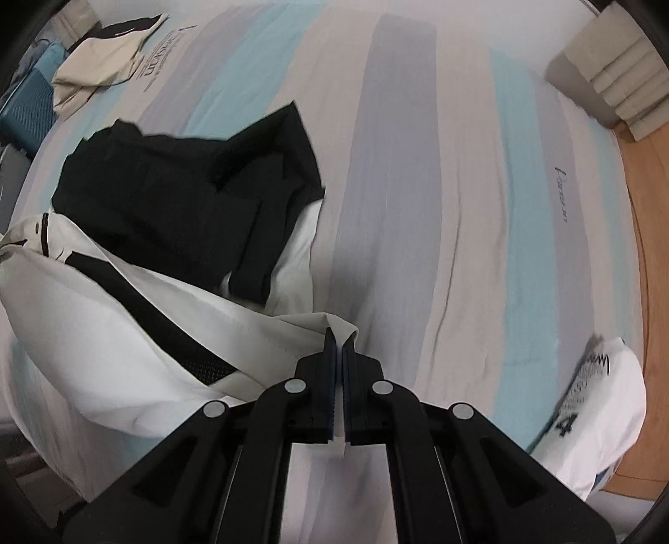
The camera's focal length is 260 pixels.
1. Let me know the depth of pixel column 297, row 298. Reply in plain English.
Relative to the camera, pixel column 297, row 298 sits at a depth of 271 millimetres.
2. What's the distance from my viewpoint to pixel column 504, row 120? Reply in plain English.
As far as I can tell, pixel column 504, row 120 is 378 millimetres from the camera.
3. how far pixel column 504, row 120 from pixel column 451, row 180
Reply in plain English.
The distance separating pixel column 504, row 120 and pixel column 451, row 180 is roughly 237 millimetres.
4. Is pixel column 451, row 180 located more distant from the camera compared to pixel column 397, row 319?
Yes.
